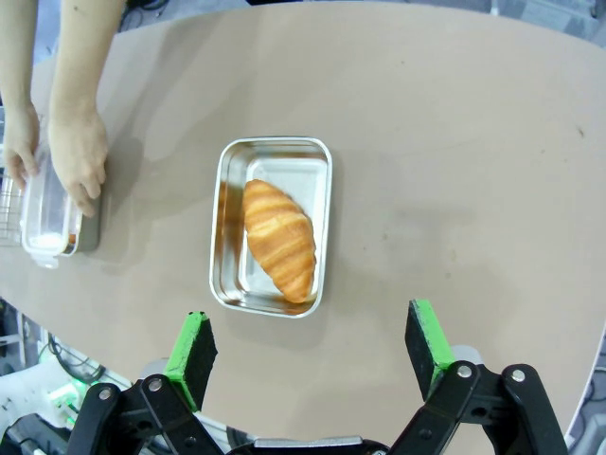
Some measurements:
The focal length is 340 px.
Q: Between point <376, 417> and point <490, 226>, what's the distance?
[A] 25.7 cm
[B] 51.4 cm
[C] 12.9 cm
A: A
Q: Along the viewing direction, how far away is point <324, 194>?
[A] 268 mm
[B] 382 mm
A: B
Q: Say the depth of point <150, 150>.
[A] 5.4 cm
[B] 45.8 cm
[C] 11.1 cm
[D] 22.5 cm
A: B
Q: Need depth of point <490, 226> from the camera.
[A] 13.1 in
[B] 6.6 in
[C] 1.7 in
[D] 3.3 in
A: A
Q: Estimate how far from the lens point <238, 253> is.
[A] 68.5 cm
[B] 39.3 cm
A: B
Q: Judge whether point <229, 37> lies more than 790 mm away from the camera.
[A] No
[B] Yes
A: A
